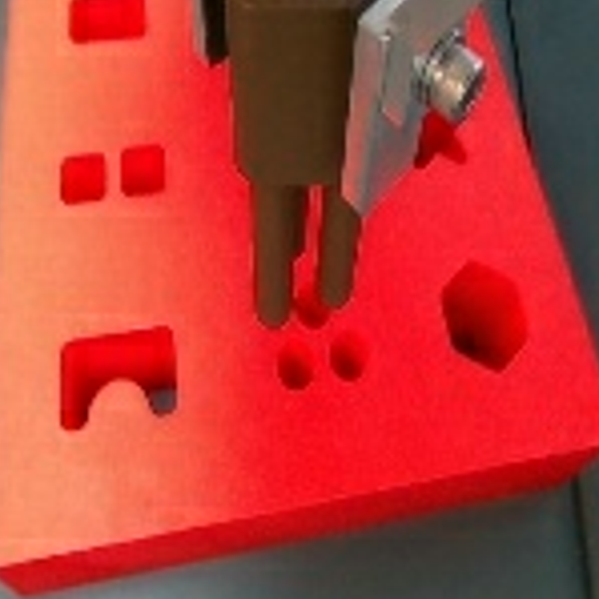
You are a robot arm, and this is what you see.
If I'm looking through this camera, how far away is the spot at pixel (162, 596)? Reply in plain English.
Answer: Measured from the camera, the spot at pixel (162, 596) is 25.3 cm away.
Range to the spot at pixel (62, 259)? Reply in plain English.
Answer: The distance between the lens and the spot at pixel (62, 259) is 24.2 cm.
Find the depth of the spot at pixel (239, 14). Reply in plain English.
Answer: The camera depth at the spot at pixel (239, 14) is 12.5 cm.
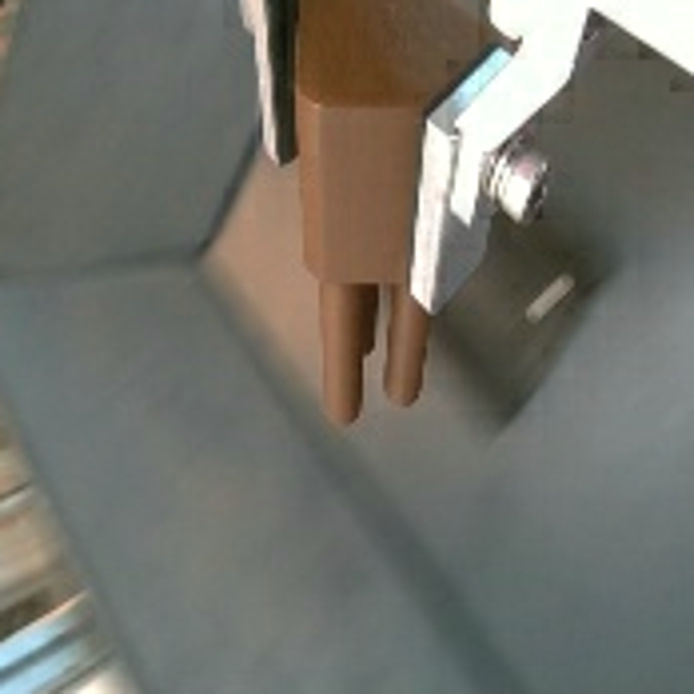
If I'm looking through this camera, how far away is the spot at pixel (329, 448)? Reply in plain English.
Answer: Measured from the camera, the spot at pixel (329, 448) is 53.6 cm away.
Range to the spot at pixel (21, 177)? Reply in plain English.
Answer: The distance between the lens and the spot at pixel (21, 177) is 55.0 cm.
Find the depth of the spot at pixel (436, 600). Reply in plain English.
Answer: The camera depth at the spot at pixel (436, 600) is 49.7 cm.
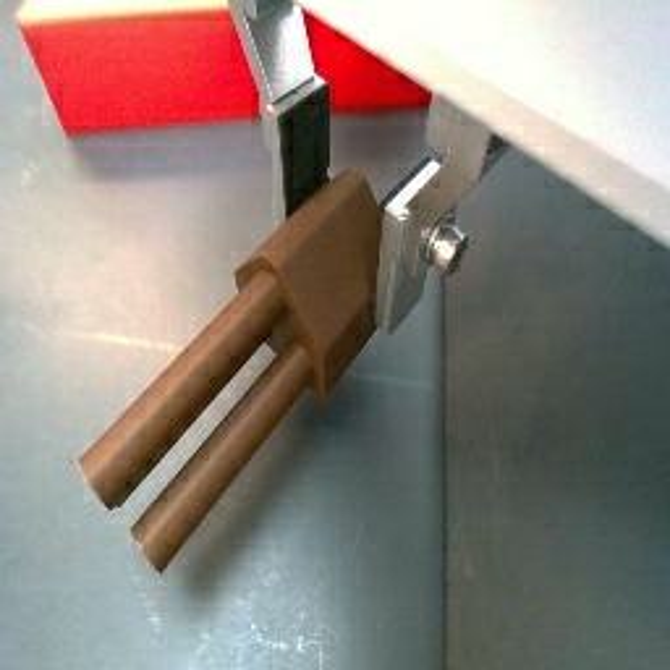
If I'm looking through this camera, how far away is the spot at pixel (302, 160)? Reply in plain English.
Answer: Measured from the camera, the spot at pixel (302, 160) is 13.5 cm away.
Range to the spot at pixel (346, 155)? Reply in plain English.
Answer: The distance between the lens and the spot at pixel (346, 155) is 23.5 cm.
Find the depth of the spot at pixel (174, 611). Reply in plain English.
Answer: The camera depth at the spot at pixel (174, 611) is 12.7 cm.
